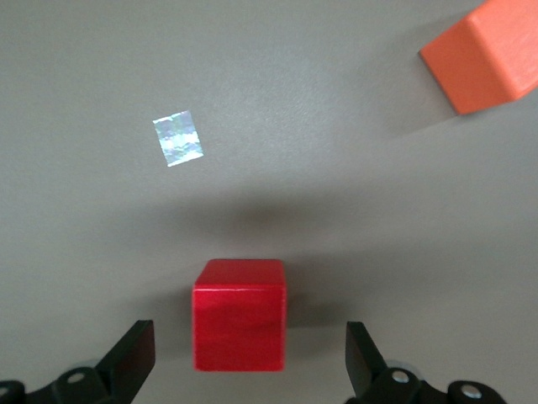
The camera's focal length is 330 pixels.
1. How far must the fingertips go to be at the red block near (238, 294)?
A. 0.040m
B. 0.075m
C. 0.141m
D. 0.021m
D
